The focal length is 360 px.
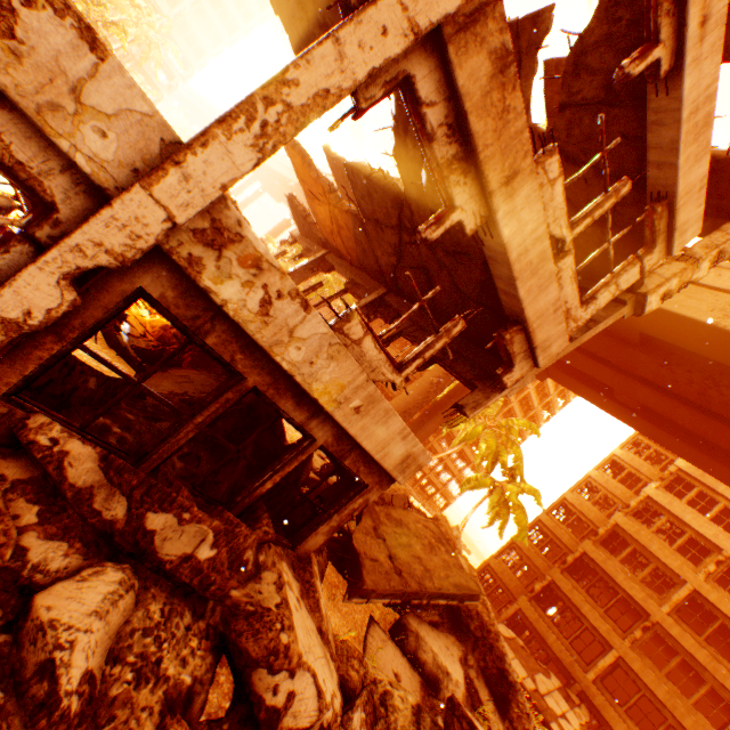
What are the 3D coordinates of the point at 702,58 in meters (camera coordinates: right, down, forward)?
(4.14, -3.77, 4.49)

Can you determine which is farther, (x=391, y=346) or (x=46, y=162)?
(x=391, y=346)

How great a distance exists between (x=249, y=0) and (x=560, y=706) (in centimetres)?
8373

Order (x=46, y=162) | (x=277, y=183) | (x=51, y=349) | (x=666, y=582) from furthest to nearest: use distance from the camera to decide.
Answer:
(x=277, y=183)
(x=666, y=582)
(x=51, y=349)
(x=46, y=162)

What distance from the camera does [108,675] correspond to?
2777 millimetres

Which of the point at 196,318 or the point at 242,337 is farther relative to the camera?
the point at 242,337

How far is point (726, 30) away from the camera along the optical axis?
6301 mm

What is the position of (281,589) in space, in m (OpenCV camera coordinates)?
(-0.98, 2.63, 4.28)

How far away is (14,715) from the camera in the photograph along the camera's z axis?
2422 mm

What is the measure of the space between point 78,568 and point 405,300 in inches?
330

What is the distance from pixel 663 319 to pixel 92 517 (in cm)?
2004

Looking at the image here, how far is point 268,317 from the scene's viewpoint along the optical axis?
12.0 ft

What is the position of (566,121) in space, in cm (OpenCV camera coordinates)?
(349, -423, 634)

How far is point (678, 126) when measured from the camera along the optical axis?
4.87m

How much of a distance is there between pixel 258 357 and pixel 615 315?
6.93m

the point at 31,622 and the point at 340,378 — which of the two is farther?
the point at 340,378

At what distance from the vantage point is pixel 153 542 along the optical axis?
3.32m

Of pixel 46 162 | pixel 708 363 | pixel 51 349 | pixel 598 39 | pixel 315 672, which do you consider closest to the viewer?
pixel 46 162

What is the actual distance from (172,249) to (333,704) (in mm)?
4934

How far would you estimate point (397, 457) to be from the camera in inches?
221

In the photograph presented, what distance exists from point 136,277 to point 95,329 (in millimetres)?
614

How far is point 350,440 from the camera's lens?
5.18 m

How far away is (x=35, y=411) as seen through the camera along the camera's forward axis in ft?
10.9
